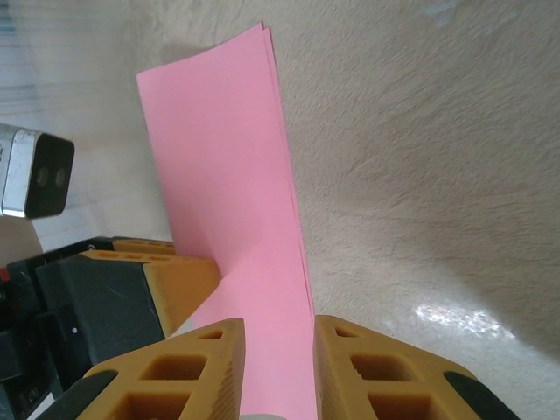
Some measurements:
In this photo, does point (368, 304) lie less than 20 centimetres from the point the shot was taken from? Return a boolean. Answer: true
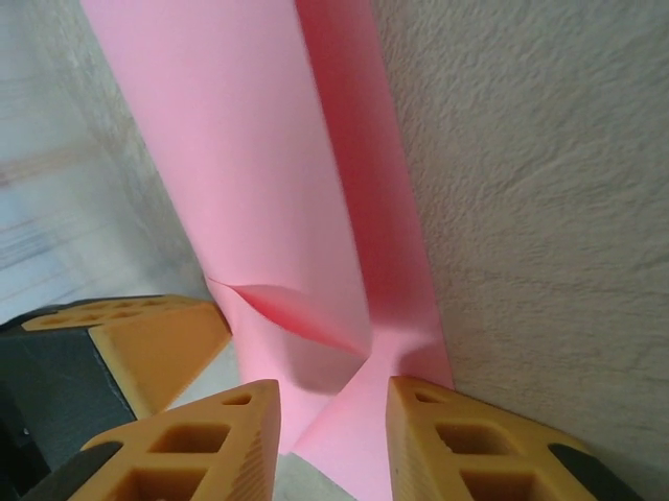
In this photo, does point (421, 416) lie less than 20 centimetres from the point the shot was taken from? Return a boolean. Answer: true
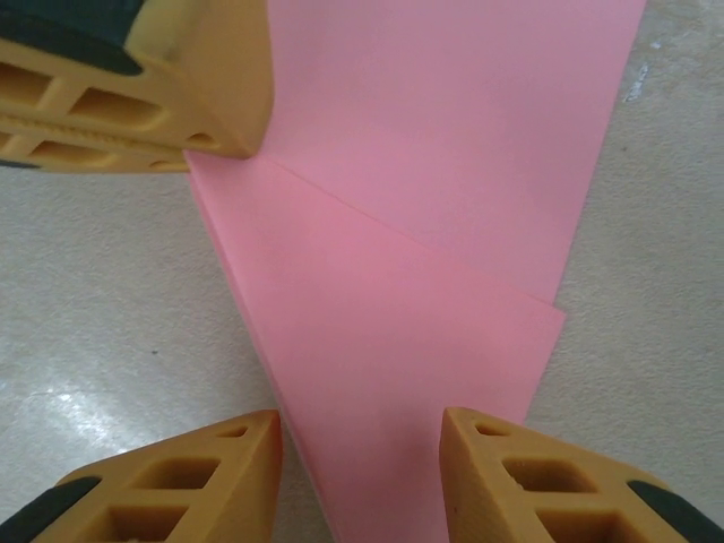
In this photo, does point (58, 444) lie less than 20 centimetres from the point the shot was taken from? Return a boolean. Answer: true
